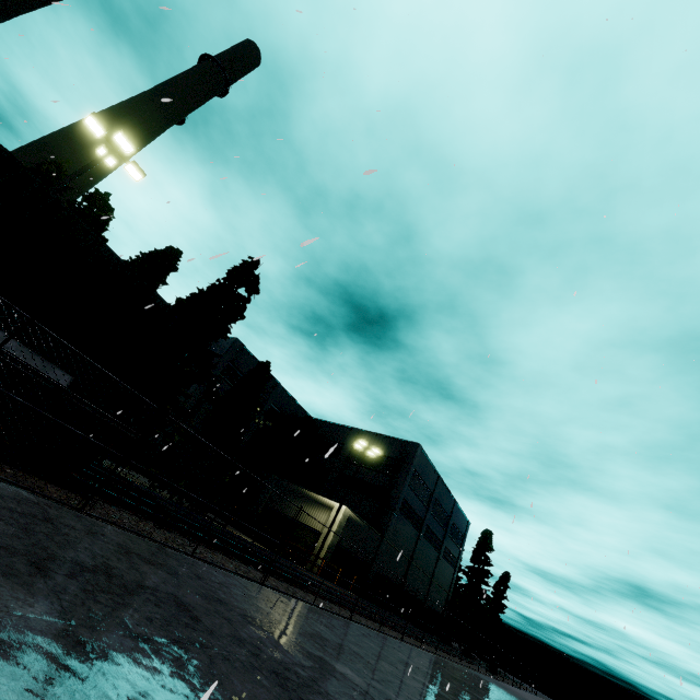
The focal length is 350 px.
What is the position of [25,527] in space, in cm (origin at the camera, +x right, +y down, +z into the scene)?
(-349, 192, 377)

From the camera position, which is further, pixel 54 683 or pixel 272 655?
pixel 272 655

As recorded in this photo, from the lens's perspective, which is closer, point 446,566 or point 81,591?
point 81,591

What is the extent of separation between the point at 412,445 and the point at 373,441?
4.99m

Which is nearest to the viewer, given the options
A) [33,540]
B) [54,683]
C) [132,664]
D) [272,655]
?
[54,683]

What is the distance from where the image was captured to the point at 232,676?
3.09 meters

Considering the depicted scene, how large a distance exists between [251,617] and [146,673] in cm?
339

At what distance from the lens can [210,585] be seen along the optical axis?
5.80 meters

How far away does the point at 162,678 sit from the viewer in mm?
2467

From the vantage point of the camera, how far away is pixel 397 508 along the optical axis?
34.6m

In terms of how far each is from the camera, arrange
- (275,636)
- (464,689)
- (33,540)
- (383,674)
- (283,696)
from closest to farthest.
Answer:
(283,696) → (33,540) → (275,636) → (383,674) → (464,689)

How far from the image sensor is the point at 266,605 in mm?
6719

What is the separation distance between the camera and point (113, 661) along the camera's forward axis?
2.35 m

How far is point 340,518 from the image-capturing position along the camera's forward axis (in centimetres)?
2738

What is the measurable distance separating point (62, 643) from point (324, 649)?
5.06m

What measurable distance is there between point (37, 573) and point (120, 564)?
1.60 m

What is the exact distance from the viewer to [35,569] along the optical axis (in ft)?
9.80

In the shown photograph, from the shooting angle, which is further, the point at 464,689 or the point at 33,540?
the point at 464,689

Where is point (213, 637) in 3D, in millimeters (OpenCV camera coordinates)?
(-1451, 3060, 3730)

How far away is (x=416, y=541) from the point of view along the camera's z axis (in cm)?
3884

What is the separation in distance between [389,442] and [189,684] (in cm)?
3831

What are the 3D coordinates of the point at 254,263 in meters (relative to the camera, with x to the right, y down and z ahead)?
(-6.19, -5.62, 22.64)

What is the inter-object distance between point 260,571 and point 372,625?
22.8 feet
